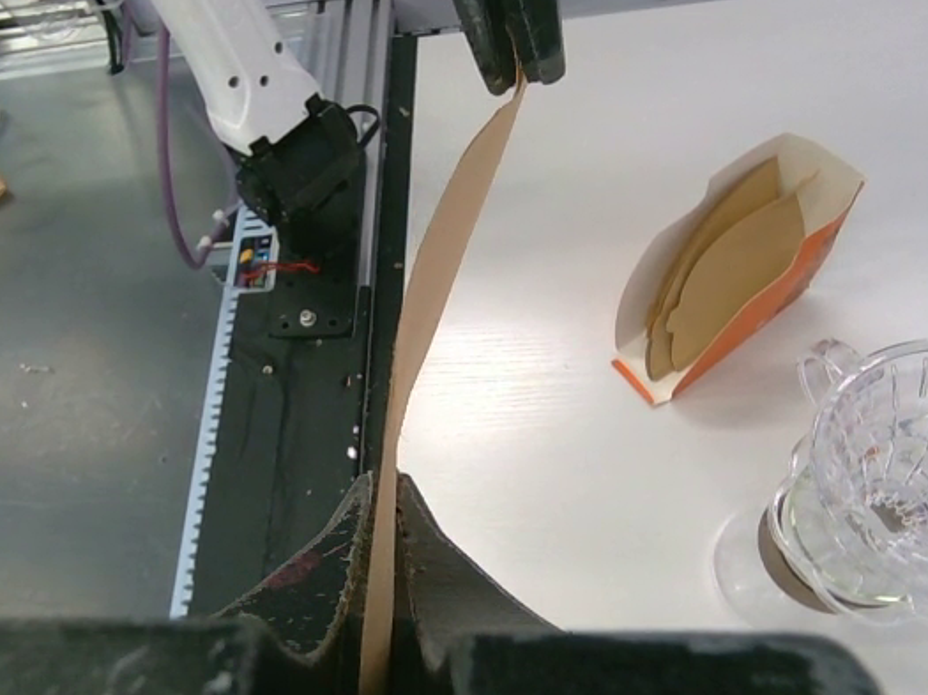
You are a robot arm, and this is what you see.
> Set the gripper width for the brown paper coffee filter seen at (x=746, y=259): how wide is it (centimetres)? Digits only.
4.2
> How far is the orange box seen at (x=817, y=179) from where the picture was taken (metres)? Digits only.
0.416
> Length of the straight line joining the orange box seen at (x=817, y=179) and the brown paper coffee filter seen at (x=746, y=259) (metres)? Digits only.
0.059
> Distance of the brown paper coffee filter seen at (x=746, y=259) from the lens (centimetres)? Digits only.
43.7
